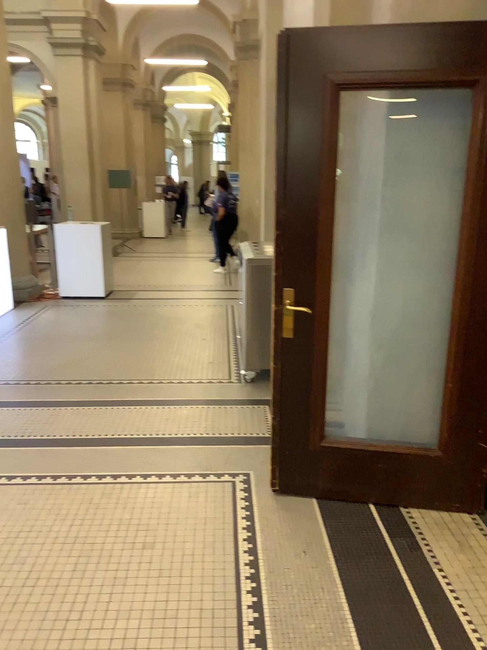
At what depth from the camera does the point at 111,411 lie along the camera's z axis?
12.3ft

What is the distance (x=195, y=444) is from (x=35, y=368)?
1.97 metres

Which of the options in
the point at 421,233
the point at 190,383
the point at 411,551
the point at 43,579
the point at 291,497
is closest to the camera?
the point at 43,579

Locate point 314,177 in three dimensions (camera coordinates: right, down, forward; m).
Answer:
(0.31, -0.64, 2.38)

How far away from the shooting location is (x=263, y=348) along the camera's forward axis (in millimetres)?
3982

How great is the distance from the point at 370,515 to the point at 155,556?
1.03 meters

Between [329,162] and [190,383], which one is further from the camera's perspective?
[190,383]

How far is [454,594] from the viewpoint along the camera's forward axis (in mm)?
2102

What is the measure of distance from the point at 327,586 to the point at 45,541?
1.24 metres

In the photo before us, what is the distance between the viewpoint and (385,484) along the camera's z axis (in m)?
2.69

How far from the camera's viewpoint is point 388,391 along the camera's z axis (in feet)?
9.22

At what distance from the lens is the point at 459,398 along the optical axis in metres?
2.50

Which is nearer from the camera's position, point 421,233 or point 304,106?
point 304,106

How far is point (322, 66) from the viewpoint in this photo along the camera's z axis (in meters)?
2.26

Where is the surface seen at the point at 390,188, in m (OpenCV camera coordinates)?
(0.69, -0.63, 2.55)

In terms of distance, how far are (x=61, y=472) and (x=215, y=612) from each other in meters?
1.33

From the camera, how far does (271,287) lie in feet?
8.55

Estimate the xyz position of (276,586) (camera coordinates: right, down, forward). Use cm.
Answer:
(13, 104, 215)

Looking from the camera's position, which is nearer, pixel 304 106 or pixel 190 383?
pixel 304 106

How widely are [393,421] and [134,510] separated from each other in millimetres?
1392

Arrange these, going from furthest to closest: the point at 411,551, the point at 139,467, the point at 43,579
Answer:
the point at 139,467
the point at 411,551
the point at 43,579

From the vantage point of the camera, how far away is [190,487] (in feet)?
9.31

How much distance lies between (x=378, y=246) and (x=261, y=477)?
4.48ft
